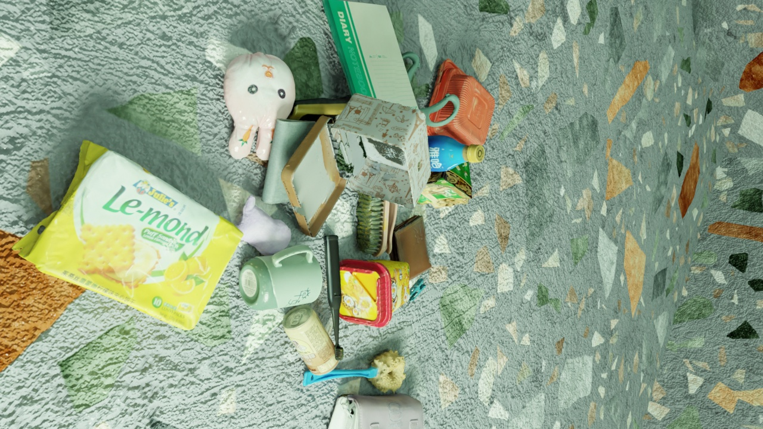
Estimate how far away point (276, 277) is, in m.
0.799
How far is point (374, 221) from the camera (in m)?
0.981
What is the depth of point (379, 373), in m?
1.007
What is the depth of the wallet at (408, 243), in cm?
111.3
